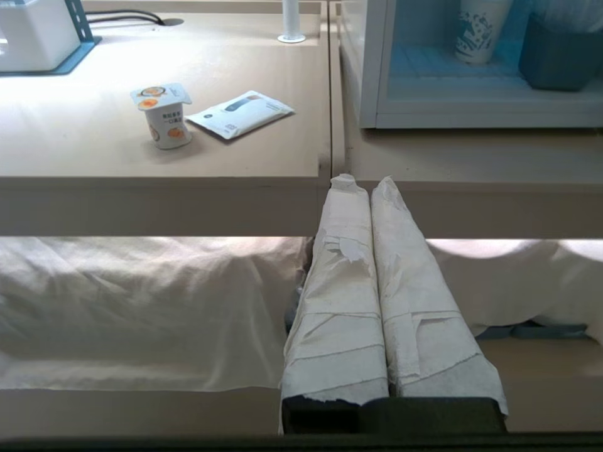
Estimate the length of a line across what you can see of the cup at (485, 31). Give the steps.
Actual size ~ 6.0 cm
Endpoints: (458, 28), (501, 33)
Size in the image = sqrt((501 - 458)**2 + (33 - 28)**2) = 43 px
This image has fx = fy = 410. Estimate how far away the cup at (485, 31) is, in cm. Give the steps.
Distance = focal length * actual size / size in the image = 410 * 6.0 / 43 = 57.2 cm
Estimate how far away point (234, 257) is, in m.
0.76
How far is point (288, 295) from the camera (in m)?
0.81
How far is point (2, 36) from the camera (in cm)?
65.2
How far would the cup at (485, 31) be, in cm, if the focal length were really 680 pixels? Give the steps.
Distance = focal length * actual size / size in the image = 680 * 6.0 / 43 = 94.9 cm
